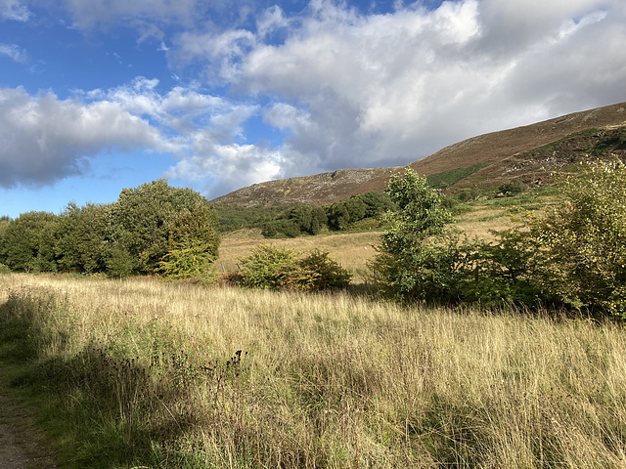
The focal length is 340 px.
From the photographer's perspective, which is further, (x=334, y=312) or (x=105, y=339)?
(x=334, y=312)

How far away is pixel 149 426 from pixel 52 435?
1489 mm

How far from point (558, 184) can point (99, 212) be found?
30.8 metres

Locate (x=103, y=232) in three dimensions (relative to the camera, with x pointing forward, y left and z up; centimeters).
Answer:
(2777, 1704, 20)

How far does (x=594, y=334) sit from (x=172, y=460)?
6.87 m

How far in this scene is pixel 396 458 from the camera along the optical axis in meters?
2.83

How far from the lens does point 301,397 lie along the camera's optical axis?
4.11 meters

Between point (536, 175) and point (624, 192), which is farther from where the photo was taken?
point (536, 175)

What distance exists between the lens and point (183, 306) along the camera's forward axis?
9914 mm

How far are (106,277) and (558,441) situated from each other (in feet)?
98.0

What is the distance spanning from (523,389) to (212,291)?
12826 mm

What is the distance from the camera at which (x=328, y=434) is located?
300 centimetres

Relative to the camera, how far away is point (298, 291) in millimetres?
15008

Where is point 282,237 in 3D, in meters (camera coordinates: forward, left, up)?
(58.12, 5.24, -0.58)

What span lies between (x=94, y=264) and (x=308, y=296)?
2307cm

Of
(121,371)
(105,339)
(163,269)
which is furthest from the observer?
(163,269)

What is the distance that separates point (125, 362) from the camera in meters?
5.56

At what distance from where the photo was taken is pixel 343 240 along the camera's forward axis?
4303 centimetres

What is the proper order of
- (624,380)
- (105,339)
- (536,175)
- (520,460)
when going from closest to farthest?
1. (520,460)
2. (624,380)
3. (105,339)
4. (536,175)

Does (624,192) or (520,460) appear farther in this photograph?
(624,192)

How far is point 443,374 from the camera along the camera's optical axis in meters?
4.20

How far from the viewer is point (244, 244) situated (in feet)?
159

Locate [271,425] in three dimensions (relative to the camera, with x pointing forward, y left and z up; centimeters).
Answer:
(322, 39, -180)
